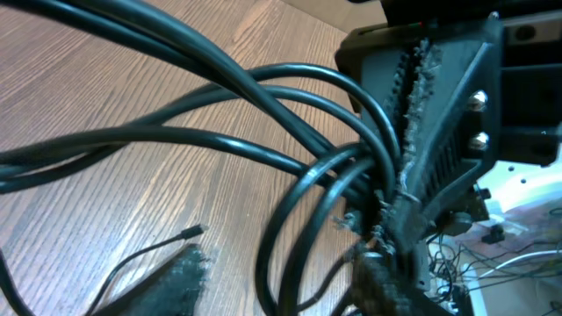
the depth at the spot at pixel column 95, row 240? Measure in inches. Answer in JSON.
=> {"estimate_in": 12.9}
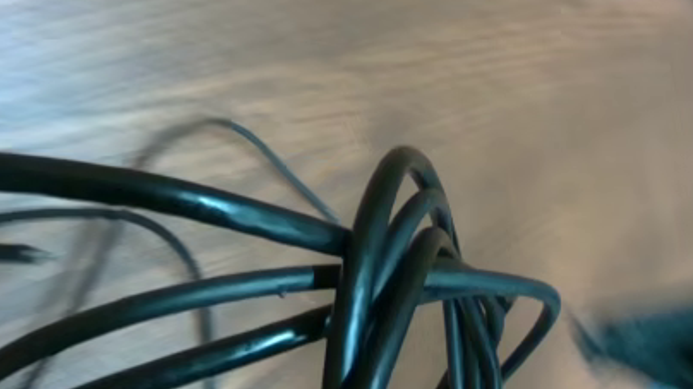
the depth at the spot at pixel column 16, row 2? Measure in inches. Answer in JSON.
=> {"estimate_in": 10.1}
